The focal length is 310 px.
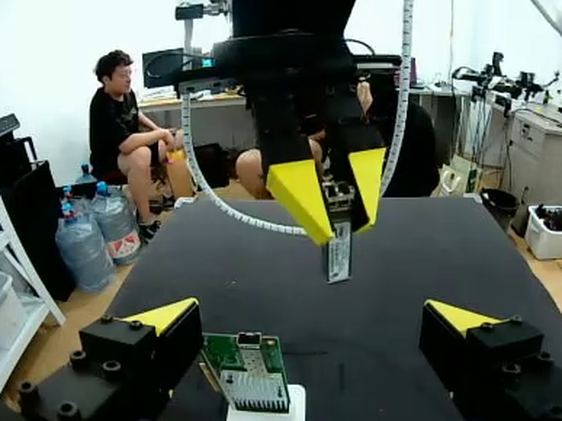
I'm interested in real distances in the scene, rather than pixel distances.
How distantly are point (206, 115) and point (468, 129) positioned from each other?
2.34 metres

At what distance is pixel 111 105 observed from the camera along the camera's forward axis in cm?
146.6

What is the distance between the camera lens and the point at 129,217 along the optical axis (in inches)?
64.46

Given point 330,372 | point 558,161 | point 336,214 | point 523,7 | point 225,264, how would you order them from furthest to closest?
point 523,7 → point 558,161 → point 225,264 → point 330,372 → point 336,214

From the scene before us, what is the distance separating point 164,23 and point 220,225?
9.668ft

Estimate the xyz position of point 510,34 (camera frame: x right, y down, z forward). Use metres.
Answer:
(2.174, -1.686, 1.945)

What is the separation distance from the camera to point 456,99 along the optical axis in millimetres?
2087

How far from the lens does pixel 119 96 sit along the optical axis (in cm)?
151.6

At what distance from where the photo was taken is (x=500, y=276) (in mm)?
388

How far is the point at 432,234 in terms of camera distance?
0.51 meters

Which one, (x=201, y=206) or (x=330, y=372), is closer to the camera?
(x=330, y=372)

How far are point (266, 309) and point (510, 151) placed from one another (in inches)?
78.92

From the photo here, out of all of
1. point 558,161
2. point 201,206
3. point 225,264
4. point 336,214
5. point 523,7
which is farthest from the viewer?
point 523,7

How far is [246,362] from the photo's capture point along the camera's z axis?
207mm

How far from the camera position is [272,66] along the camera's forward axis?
0.508 ft

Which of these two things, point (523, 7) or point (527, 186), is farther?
point (523, 7)

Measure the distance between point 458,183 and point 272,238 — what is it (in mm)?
1722

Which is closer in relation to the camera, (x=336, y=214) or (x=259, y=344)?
(x=336, y=214)

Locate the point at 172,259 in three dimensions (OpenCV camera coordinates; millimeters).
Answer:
(-191, 86, 507)

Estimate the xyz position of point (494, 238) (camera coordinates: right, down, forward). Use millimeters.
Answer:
(394, 59, 467)

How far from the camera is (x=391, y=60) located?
6.65 inches

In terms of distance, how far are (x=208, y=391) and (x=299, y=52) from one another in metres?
0.34

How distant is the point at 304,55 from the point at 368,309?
0.33 m
